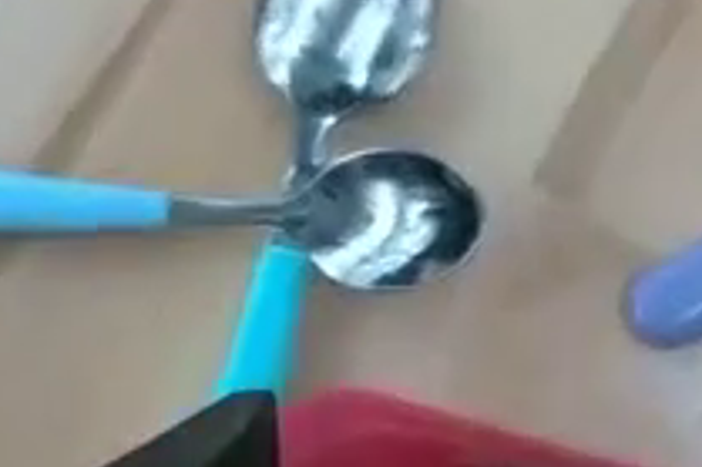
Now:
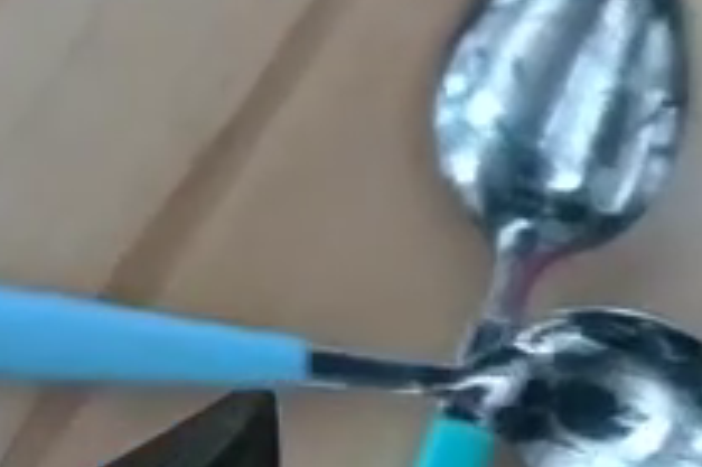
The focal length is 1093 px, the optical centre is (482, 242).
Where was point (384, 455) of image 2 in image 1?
[232, 272]
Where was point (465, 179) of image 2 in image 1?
[281, 80]
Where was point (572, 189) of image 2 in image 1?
[361, 84]
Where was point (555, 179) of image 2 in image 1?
[348, 77]
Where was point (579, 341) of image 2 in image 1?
[356, 170]
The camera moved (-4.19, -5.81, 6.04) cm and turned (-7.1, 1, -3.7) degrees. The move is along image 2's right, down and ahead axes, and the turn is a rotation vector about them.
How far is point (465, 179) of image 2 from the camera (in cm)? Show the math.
Same point in image 1: (281, 80)
Lens distortion: small
Without the rotation = (281, 80) rotated by (7.1, -1, 3.7) degrees = (271, -76)
Shift in y = -76 - 179 = -255 px
Pixels from centre = -76 - 242 = -318 px
Depth = (focal length * move down - pixels from centre * move ahead) / shift = (1093 * (-5.81) - (-318) * 6.04) / (-255) = (-6350.33 - (-1920.72)) / (-255) = -4429.61 / (-255) = 17.4 cm
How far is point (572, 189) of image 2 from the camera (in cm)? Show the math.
Same point in image 1: (361, 84)
Lens distortion: small
Without the rotation = (361, 84) rotated by (7.1, -1, 3.7) degrees = (353, -66)
Shift in y = -66 - 189 = -255 px
Pixels from centre = -66 - 242 = -308 px
Depth = (focal length * move down - pixels from centre * move ahead) / shift = (1093 * (-5.81) - (-308) * 6.04) / (-255) = (-6350.33 - (-1860.32)) / (-255) = -4490.01 / (-255) = 17.6 cm
